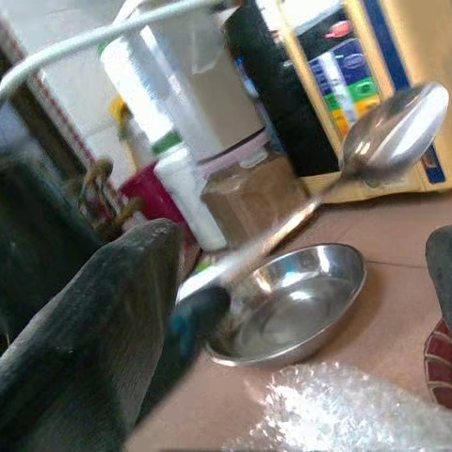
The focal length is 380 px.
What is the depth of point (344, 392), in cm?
19.6
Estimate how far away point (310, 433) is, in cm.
19.5
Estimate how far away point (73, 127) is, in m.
0.77
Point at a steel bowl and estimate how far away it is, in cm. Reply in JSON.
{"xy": [290, 305], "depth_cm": 37.3}
